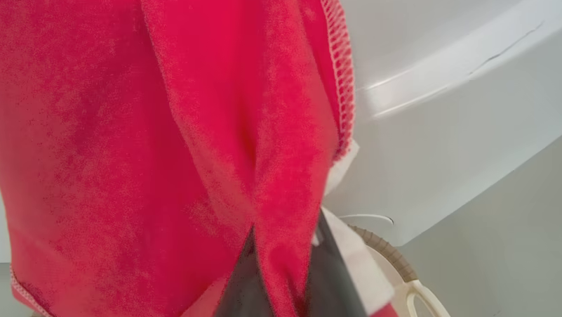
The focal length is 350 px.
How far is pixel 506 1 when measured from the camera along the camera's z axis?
0.446 ft

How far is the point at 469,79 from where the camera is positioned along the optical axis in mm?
159

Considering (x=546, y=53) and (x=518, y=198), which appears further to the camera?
(x=518, y=198)

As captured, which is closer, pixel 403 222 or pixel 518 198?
pixel 403 222

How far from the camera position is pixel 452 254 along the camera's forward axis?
1.557 feet

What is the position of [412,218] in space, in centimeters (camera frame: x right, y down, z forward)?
(13.6, 6.3, 35.0)

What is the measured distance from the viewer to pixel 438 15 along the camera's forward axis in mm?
144

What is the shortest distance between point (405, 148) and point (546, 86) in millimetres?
81

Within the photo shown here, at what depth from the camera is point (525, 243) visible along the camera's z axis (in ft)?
1.68

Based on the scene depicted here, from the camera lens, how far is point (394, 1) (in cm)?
13.8

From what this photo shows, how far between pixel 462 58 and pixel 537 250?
0.51 metres

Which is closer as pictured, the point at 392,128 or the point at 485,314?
the point at 392,128

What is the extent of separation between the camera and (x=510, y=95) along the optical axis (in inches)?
6.86

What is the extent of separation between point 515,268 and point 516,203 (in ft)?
0.38

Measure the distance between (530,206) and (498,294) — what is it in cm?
18.4

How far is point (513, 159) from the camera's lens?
0.26 meters

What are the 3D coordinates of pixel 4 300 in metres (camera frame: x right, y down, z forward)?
(-0.275, 0.141, 0.338)
